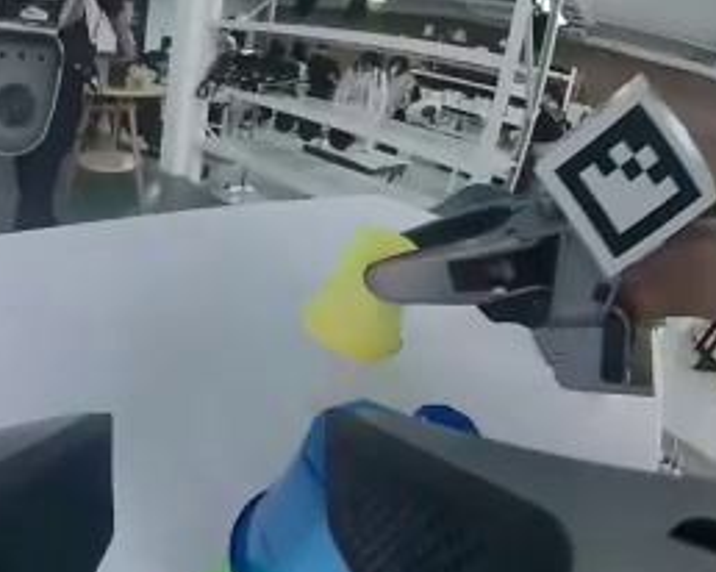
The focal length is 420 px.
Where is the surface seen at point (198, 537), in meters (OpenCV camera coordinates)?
(-0.086, 0.158, 0.235)

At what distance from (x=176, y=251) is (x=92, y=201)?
2.108 m

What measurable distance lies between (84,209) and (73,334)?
2.136 m

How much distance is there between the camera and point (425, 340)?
508 mm

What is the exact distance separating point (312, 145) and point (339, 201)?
2421 mm

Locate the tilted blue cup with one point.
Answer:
(301,556)

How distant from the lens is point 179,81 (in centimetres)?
248.2

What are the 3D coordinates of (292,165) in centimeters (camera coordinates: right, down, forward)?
(-40.9, -79.7, 270.5)

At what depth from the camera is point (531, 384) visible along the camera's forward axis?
1.605 ft

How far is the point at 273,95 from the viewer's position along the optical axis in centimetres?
235.9

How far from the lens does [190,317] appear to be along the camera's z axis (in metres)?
0.410

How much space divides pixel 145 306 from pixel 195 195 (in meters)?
2.451

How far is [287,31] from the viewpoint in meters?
2.051

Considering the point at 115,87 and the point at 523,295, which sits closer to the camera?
the point at 523,295

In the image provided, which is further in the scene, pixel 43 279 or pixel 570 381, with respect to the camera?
pixel 43 279

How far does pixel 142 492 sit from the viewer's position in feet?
0.797

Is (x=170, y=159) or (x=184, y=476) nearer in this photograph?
(x=184, y=476)

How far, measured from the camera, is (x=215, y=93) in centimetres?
245.1
